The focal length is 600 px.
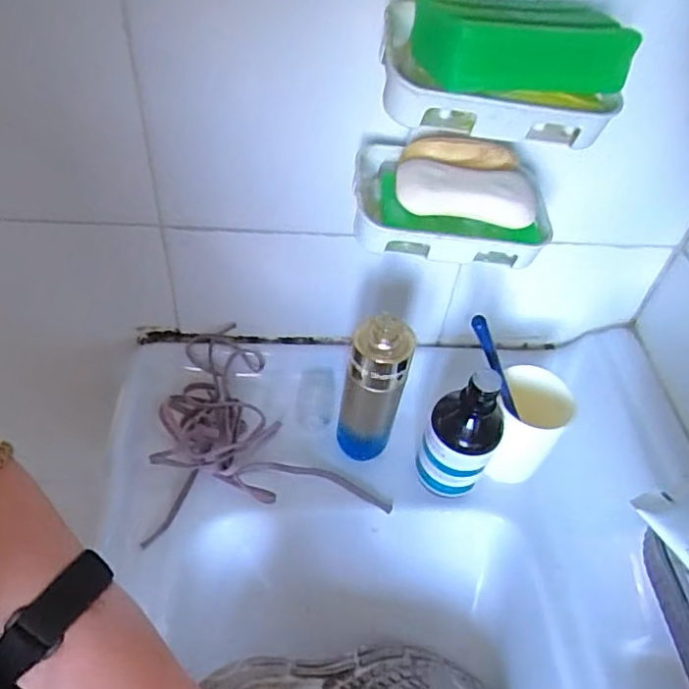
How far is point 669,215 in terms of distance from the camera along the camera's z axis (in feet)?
1.569

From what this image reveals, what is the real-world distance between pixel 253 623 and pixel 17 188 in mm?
396

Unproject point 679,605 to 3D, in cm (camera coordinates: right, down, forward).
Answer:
(19.6, 15.2, 35.0)

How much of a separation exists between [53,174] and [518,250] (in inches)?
13.48

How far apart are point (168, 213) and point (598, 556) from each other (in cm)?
44.6

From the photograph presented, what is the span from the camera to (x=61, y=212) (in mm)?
464

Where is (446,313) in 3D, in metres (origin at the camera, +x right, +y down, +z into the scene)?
(0.095, -0.029, 0.559)

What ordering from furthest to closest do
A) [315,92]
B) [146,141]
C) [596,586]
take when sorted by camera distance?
[596,586]
[146,141]
[315,92]

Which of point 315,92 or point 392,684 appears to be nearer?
point 315,92

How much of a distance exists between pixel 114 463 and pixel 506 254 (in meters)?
0.363

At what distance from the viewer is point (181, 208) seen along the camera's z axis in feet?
1.519

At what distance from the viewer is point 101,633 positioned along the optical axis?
0.302 m

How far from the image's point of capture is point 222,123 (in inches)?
15.95

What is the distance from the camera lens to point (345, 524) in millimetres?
514

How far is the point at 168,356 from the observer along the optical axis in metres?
0.556

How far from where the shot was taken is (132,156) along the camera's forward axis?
0.435 m

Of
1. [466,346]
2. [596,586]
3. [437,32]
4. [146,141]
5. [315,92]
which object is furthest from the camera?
[466,346]

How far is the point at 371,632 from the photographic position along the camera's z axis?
1.706ft

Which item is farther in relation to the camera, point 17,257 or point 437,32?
point 17,257

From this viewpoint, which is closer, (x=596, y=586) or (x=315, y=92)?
(x=315, y=92)

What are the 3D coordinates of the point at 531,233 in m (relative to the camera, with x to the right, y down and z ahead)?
(0.118, -0.070, 0.378)

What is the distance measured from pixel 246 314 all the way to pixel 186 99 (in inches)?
8.21

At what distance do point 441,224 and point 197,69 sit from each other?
17.8cm
